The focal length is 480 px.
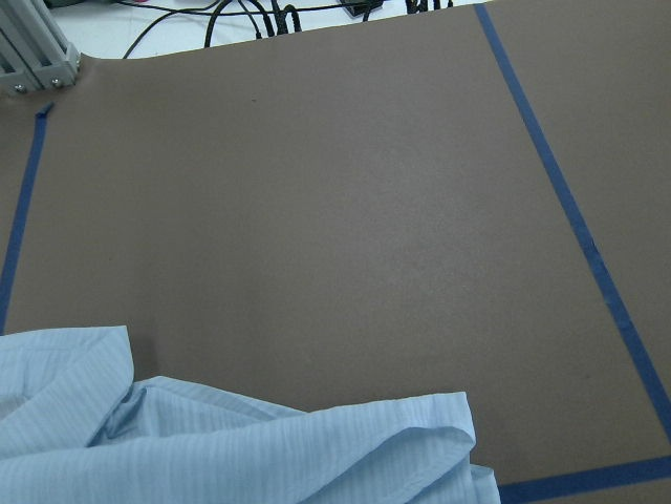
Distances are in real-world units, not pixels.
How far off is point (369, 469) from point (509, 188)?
0.214m

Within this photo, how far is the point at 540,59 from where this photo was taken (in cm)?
41.1

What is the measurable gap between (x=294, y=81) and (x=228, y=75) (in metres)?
0.061

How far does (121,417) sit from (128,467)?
0.098ft

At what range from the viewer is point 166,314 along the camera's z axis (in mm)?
320

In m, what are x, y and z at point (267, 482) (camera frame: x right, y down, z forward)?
(-0.037, 0.125, 0.261)

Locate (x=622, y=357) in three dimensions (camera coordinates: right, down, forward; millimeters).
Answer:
(167, 63, 282)

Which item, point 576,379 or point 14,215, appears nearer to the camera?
point 576,379

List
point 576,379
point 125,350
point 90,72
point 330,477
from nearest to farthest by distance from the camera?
point 330,477 < point 576,379 < point 125,350 < point 90,72

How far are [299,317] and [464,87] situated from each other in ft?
0.781

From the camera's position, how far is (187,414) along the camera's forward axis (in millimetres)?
284

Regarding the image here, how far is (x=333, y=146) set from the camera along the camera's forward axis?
382mm

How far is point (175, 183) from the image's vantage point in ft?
1.231

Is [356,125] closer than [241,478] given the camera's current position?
No

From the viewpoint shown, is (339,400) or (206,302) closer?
(339,400)

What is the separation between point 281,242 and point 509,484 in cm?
20.2

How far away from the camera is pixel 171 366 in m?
0.302

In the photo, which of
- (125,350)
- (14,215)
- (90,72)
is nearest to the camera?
(125,350)

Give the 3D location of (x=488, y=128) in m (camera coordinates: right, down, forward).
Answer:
(0.118, -0.095, 0.378)

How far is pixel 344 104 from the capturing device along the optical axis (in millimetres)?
403

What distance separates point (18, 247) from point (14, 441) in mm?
143

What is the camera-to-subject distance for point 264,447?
0.269 m

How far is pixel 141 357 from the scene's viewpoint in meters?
0.307
